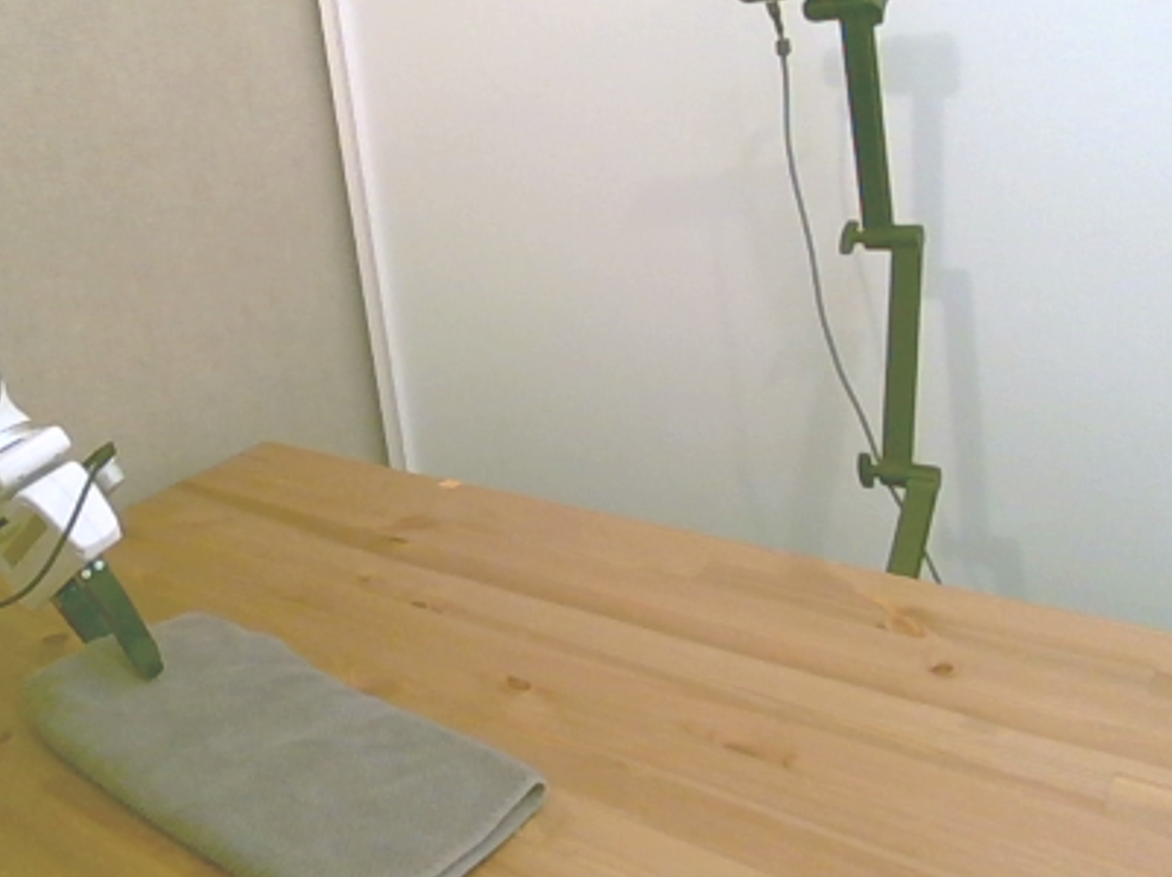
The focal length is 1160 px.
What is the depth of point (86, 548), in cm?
84.9
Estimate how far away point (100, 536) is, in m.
0.855
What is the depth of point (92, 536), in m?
0.851
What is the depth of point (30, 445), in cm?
87.3
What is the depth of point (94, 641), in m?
0.945
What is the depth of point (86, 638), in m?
0.945
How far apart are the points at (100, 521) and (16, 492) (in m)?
0.066
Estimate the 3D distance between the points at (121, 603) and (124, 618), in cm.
1.1
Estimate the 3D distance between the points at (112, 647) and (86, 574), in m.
0.097
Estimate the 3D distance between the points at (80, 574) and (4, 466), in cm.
10.4
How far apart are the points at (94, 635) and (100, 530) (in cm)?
14.0
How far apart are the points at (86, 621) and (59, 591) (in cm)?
3.2
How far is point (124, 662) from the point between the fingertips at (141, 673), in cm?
3.0
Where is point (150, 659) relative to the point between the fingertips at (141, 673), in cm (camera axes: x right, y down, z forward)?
1.3, -1.9, -2.6
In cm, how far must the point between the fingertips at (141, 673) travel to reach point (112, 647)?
4.0
